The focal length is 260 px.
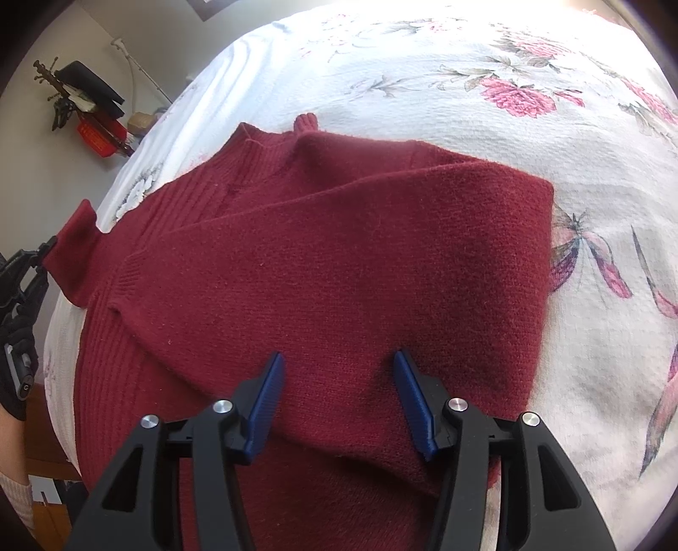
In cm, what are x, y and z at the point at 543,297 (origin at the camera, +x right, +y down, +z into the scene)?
(9.2, 0.4, 9.0)

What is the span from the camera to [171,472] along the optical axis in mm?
52

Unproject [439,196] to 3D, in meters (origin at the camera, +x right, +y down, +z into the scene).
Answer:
(0.051, -0.048, 0.121)

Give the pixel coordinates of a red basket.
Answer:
[99,135]

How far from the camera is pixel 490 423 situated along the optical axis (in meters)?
0.07

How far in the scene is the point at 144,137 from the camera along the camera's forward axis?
59.6 cm

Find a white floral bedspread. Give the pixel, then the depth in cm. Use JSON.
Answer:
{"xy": [529, 140], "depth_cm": 13.1}

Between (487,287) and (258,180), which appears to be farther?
(258,180)

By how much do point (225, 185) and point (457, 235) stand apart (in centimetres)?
22.5

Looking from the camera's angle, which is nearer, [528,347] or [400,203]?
[528,347]

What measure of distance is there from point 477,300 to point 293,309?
0.310 feet

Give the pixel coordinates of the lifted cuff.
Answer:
(71, 254)

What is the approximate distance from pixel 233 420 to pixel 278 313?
0.259 feet

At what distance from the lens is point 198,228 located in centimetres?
20.4

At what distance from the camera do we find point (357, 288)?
0.432ft

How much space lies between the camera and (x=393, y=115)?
0.649 ft

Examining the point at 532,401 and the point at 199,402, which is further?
the point at 199,402

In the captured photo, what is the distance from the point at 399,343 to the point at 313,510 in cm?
9.5

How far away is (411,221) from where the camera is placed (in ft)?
0.41

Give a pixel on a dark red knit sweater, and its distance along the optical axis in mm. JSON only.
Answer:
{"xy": [321, 263], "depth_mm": 145}

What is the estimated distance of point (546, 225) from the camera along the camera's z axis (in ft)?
0.33
